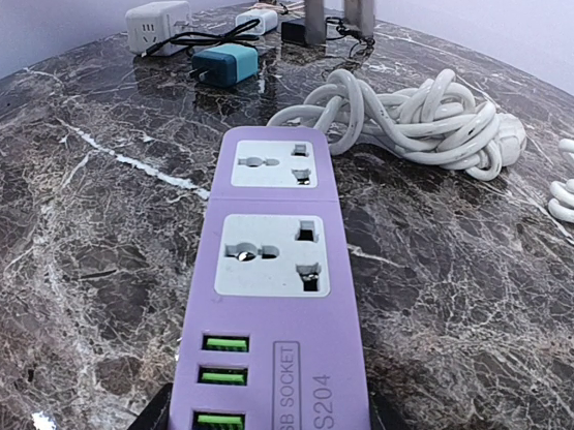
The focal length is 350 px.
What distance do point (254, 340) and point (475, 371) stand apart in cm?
8.6

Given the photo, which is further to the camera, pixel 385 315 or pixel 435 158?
pixel 435 158

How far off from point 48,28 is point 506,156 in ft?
1.968

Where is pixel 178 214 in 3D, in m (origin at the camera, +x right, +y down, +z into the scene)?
(-0.053, 0.000, 0.167)

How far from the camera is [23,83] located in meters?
0.331

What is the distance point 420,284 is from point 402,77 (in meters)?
0.251

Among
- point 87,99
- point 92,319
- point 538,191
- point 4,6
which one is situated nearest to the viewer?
point 92,319

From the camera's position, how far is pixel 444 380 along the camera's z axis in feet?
0.358

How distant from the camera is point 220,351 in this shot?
8.6 cm

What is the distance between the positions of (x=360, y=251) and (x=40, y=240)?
15.7 centimetres

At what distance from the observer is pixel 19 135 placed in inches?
9.07

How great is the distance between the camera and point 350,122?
188mm

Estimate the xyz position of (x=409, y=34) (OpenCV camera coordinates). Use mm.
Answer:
(188, -274, 473)

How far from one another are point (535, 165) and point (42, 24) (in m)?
0.635

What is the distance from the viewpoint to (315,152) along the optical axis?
15.4cm

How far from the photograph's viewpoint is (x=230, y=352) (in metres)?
0.086

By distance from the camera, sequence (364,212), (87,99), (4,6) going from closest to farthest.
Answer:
(364,212)
(87,99)
(4,6)

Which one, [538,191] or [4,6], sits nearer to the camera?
[538,191]

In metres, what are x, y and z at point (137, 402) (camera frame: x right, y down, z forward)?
(-0.049, 0.063, 0.099)

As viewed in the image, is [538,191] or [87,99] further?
[87,99]

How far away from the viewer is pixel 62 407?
0.305 feet

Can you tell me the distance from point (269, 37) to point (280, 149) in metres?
0.316

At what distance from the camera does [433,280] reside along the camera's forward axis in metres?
0.143
